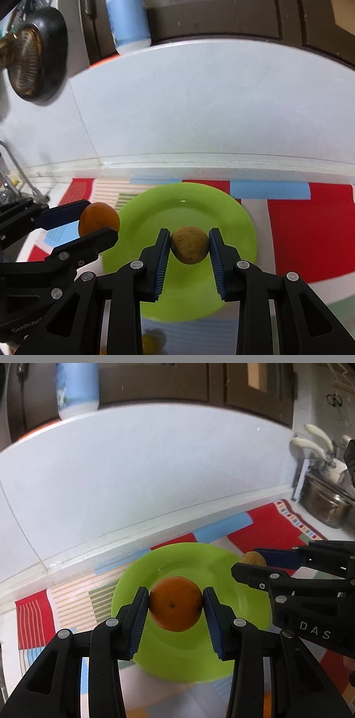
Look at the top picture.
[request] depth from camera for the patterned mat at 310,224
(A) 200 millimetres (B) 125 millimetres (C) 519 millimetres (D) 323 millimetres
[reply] A
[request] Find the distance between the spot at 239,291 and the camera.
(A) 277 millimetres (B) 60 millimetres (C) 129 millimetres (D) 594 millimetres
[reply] B
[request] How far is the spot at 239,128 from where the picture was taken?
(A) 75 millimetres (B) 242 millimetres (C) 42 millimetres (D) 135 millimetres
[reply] B
